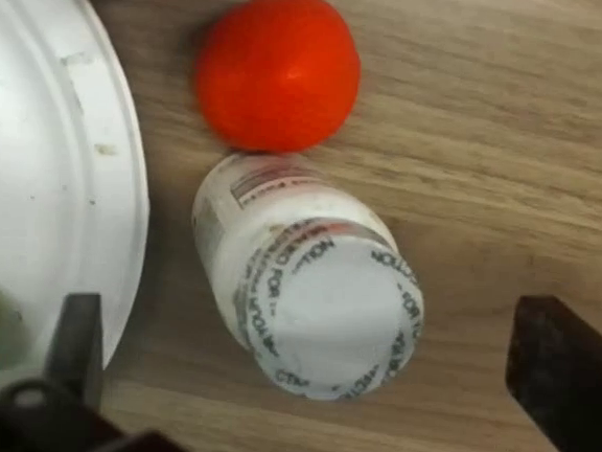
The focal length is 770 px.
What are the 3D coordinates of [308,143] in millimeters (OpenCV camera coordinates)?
(2, -22, 209)

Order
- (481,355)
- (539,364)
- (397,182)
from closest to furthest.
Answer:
(539,364)
(397,182)
(481,355)

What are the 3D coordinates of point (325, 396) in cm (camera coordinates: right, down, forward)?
(0.5, 3.8, 17.8)

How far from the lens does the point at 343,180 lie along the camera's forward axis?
0.829 ft

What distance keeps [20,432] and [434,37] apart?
0.609 feet

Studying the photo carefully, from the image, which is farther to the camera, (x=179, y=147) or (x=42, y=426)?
(x=179, y=147)

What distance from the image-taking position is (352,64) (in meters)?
0.206

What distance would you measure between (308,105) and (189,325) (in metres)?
0.095

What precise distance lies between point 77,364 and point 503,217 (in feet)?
0.595

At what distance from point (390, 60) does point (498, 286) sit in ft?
0.288

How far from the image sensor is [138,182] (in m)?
0.217

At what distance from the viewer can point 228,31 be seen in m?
0.202

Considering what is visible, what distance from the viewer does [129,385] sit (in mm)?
256

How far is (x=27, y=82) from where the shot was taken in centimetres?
21.3

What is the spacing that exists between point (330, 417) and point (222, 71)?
0.137m

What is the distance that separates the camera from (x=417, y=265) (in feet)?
0.879

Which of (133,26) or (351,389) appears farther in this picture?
(133,26)

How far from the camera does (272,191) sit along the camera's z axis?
0.192 metres

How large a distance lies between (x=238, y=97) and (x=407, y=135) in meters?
0.075

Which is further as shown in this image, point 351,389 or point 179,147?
point 179,147

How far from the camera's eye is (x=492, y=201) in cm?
26.7

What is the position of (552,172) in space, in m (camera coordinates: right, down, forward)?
(0.080, -0.018, 0.269)

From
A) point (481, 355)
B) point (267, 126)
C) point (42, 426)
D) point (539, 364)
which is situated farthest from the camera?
point (481, 355)
